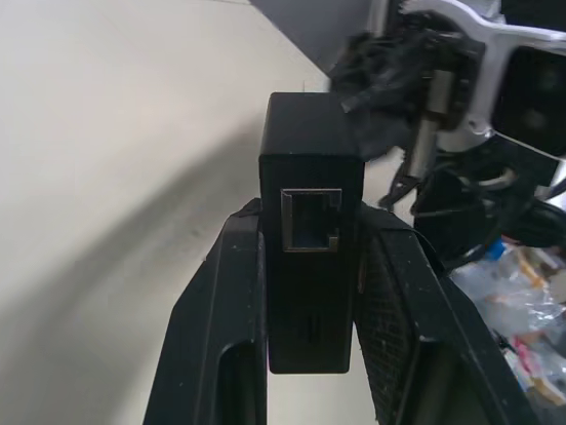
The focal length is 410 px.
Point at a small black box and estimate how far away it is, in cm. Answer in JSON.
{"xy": [311, 165], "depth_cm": 7.7}
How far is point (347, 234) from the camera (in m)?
0.080
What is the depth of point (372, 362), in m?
0.076
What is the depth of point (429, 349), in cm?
5.7
